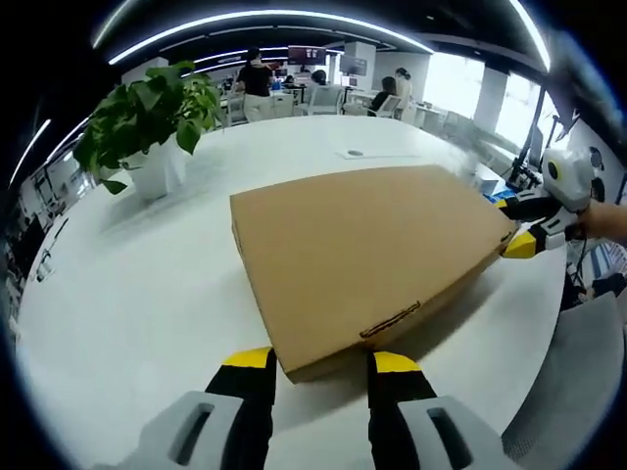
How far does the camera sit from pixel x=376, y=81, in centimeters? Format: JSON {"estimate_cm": 274.9}
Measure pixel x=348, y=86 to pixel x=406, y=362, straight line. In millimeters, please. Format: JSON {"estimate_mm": 3826}
